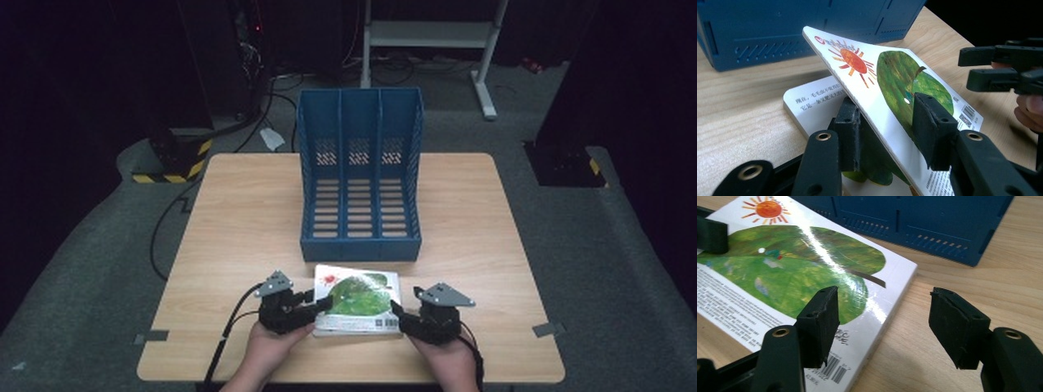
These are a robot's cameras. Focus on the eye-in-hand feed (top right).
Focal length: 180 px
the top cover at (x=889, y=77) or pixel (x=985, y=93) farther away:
Pixel (x=985, y=93)
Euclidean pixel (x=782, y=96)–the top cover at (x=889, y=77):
0.08 metres
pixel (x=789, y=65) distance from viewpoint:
0.16 metres
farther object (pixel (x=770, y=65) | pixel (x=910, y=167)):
Pixel (x=770, y=65)
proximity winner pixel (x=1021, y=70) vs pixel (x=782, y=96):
Pixel (x=782, y=96)
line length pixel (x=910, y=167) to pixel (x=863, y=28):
0.17 metres
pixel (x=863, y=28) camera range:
0.20 metres
